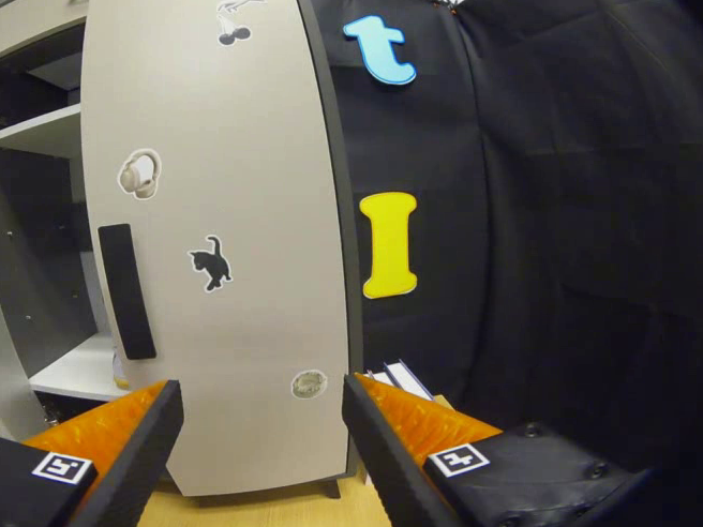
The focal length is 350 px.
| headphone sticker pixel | (139, 172) |
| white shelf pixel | (36, 133) |
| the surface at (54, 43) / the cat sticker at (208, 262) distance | 17 inches |
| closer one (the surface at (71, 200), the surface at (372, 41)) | The surface at (71, 200) |
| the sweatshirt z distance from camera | Sweatshirt not found |
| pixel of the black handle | (125, 290) |
